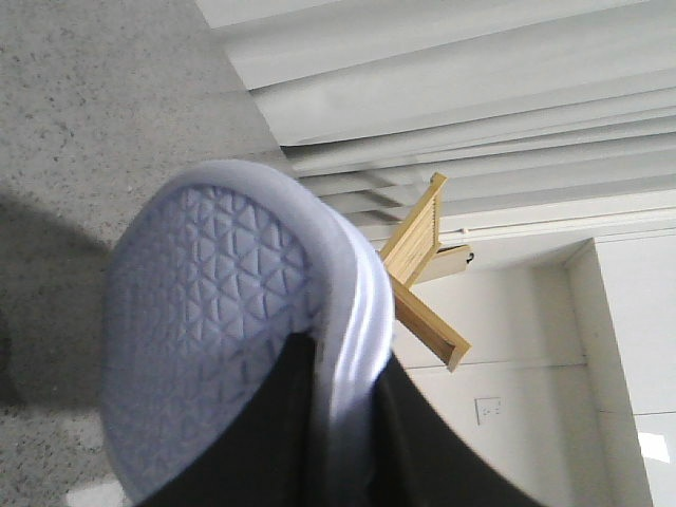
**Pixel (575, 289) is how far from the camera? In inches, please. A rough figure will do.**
I'd estimate 69 in.

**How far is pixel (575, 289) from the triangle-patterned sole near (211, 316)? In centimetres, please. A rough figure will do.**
Just about 180 cm.

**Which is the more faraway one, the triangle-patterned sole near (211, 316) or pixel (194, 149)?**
Pixel (194, 149) is more distant.

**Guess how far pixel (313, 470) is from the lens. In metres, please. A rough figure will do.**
Close to 0.09 m.

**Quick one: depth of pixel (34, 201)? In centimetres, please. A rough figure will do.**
28 cm from the camera.

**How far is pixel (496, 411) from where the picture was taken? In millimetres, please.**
Approximately 1765 mm.

